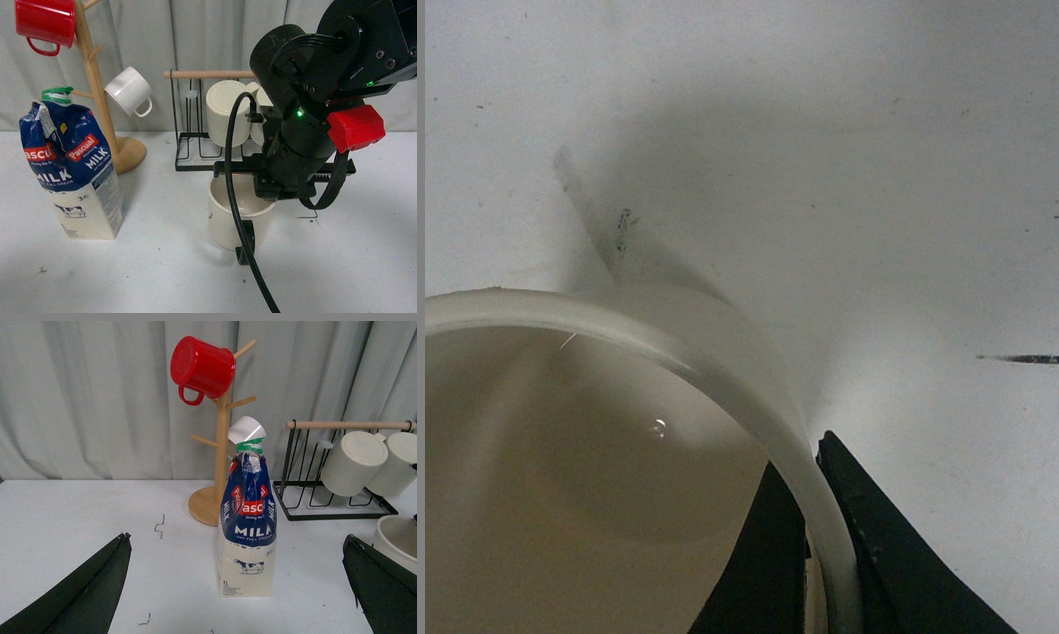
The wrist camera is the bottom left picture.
- TCP aim correction toward the cup near (398, 539): 286 mm right; 208 mm down
- range to the milk near (247, 530) from gripper tips: 197 mm
- remaining stroke from the gripper tips to the cup near (398, 539): 224 mm
